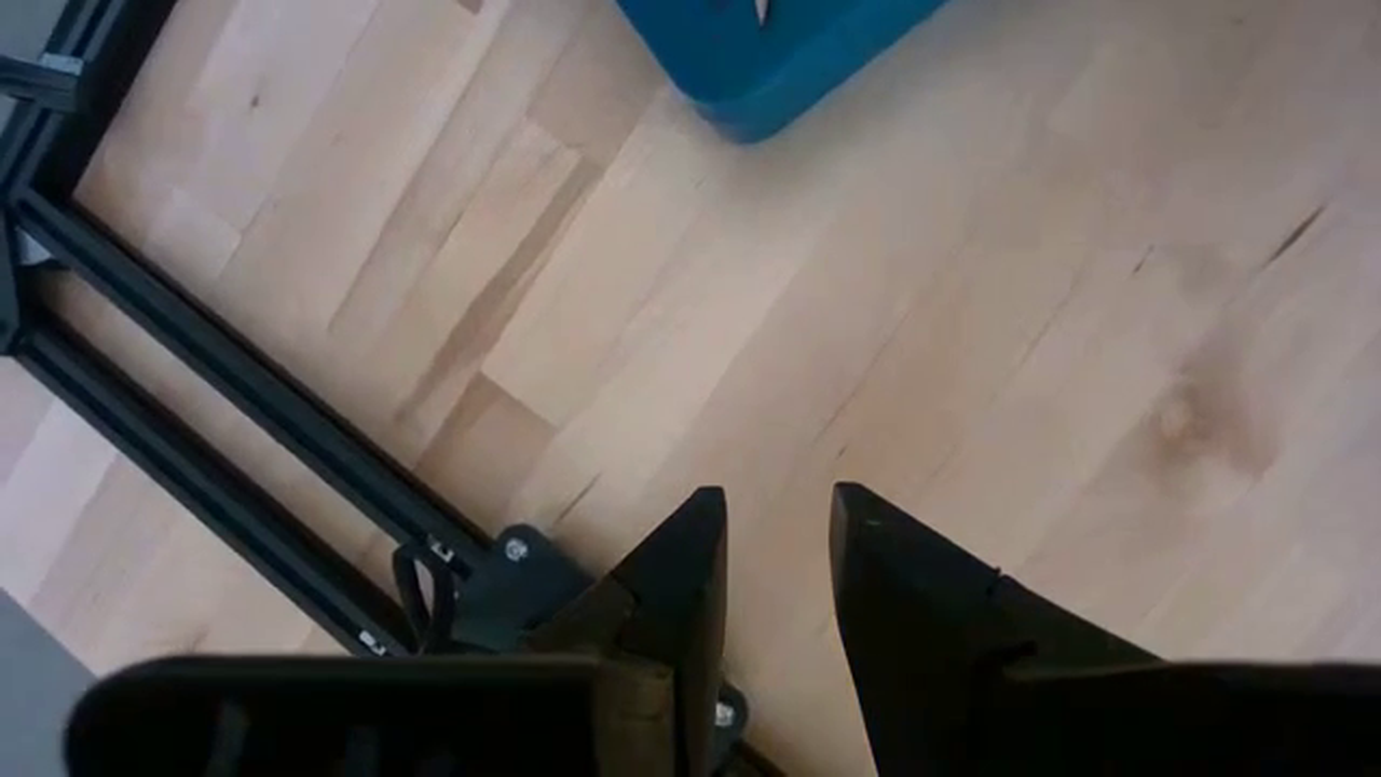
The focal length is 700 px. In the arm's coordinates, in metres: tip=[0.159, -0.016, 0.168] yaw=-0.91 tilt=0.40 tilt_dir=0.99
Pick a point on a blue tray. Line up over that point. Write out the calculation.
Blue tray: pixel (780, 83)
Going straight down, the gripper lands at: (784, 452)
Error right in the image ≈ 0.002 m
Error up in the image ≈ 0.130 m
Image right, in the arm's axes = (cos(yaw), sin(yaw)) = (cos(-0.91), sin(-0.91)) = (0.614, -0.790)
Image up, in the arm's axes = (-sin(yaw), cos(yaw)) = (0.790, 0.614)
Move = error right * image right + error up * image up = 0.002 * (0.614, -0.790) + 0.130 * (0.790, 0.614) = (0.104, 0.078) m
Goal = tip + move = (0.159, -0.016) + (0.104, 0.078) = (0.263, 0.062) m
Distance to move = sqrt(0.104^2 + 0.078^2) = 0.130 m
Lined up to begin with (within 0.02 m)? 0.130 >= 0.02, so no
